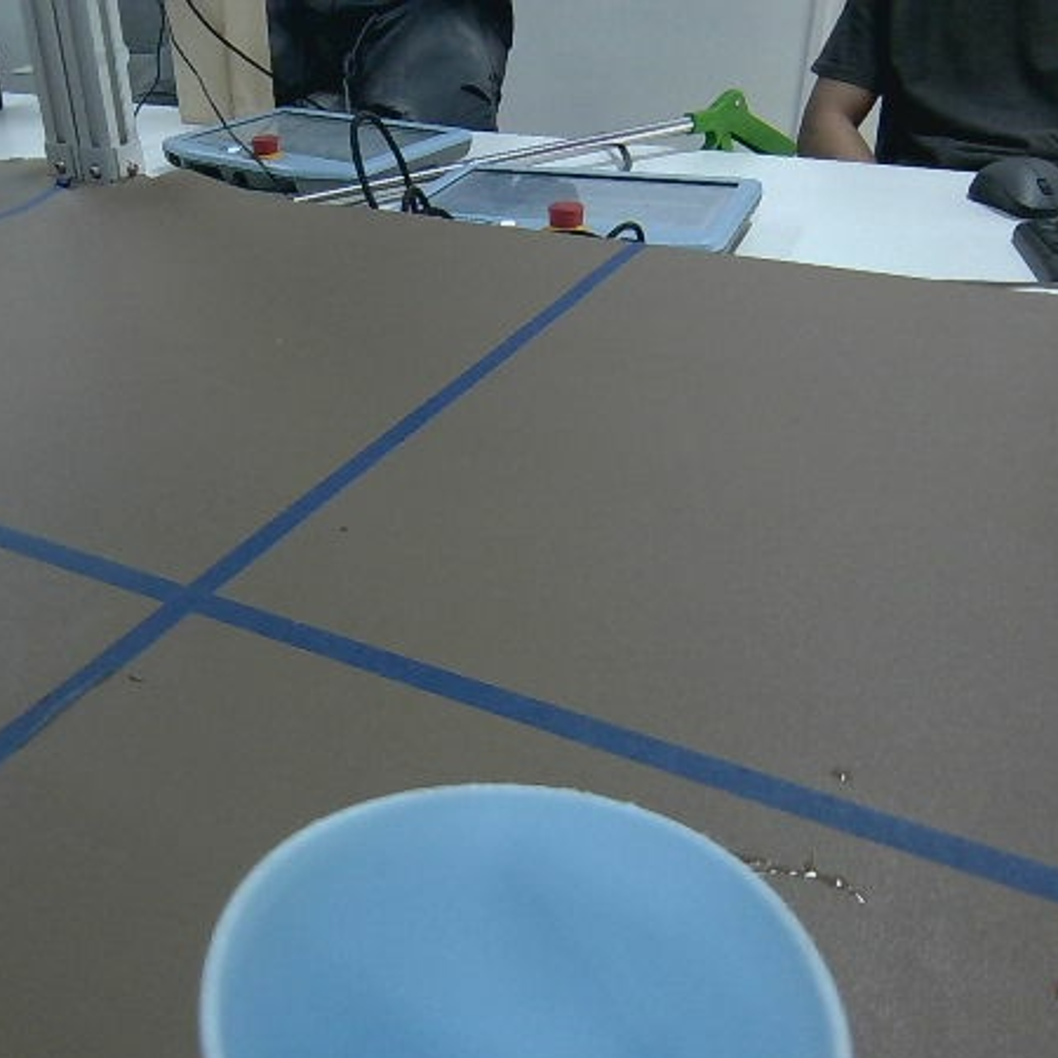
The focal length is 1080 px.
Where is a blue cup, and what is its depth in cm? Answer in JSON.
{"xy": [476, 953], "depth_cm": 15.6}
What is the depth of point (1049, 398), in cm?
43.7
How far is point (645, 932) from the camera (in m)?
0.153
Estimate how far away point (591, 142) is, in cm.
119.0
